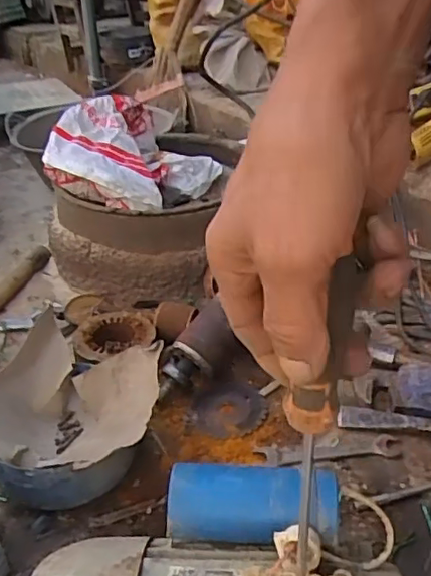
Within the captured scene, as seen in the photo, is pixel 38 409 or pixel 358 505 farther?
pixel 38 409

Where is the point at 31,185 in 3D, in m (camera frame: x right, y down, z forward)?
(-0.485, -0.270, 1.557)

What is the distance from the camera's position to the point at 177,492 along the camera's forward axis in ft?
1.396

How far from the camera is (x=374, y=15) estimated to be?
0.219 meters

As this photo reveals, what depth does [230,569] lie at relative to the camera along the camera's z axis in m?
0.412

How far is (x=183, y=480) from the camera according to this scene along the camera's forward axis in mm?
431

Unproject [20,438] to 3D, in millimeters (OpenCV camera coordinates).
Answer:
(-228, 177, 689)

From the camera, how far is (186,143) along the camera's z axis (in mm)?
1308

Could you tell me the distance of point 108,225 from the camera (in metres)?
0.996

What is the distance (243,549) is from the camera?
0.432m

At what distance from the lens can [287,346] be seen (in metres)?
0.246

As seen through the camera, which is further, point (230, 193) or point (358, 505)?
point (358, 505)

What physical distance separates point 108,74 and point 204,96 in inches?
24.05

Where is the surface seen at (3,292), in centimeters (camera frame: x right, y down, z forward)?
(-37.8, 0.7, 105.0)

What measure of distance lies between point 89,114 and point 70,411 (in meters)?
0.579

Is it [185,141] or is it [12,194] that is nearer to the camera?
[185,141]

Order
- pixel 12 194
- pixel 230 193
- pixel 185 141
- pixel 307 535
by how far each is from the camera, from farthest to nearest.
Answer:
pixel 12 194
pixel 185 141
pixel 307 535
pixel 230 193

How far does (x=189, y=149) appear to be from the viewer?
1.303m

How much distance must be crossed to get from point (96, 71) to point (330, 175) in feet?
6.800

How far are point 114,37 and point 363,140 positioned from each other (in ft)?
6.565

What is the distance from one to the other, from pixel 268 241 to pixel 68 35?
92.43 inches

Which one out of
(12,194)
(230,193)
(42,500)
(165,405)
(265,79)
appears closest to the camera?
(230,193)

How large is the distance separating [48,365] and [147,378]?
142 mm
